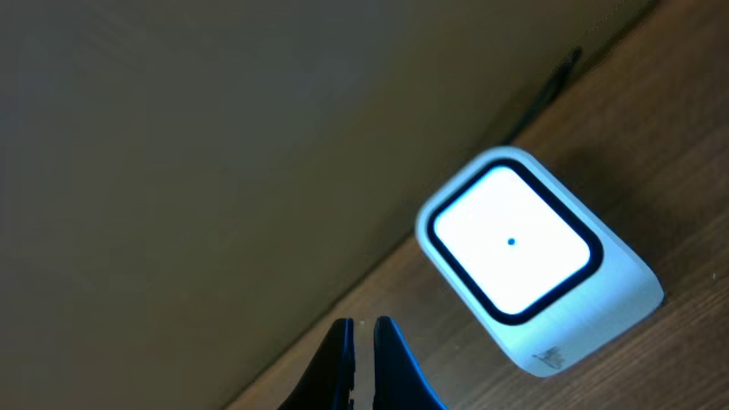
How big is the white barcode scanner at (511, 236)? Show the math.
True span ≈ 13.8 cm
Opposite edges: (457, 173), (605, 343)
Span in pixels = √((605 - 457)² + (343 - 173)²) = 225 px
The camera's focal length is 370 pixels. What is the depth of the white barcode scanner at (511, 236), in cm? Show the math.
Distance = focal length · true span / span in pixels = 370 · 13.8 / 225 = 22.7 cm
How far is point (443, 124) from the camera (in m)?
0.29
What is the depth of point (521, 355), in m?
0.22
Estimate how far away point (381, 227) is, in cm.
34.0
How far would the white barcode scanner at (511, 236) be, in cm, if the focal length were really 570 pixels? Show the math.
Distance = focal length · true span / span in pixels = 570 · 13.8 / 225 = 35.0 cm
